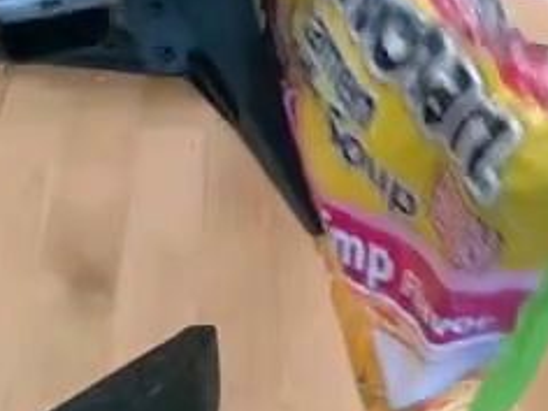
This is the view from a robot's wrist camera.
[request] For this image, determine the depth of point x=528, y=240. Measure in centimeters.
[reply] 12.2 centimeters
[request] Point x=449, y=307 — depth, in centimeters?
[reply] 14.5 centimeters
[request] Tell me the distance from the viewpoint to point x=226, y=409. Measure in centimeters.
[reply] 40.2 centimeters
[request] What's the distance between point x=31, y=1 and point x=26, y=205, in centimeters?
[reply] 29.5 centimeters
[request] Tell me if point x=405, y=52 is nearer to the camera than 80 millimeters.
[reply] no
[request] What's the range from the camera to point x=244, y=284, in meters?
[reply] 0.460 meters
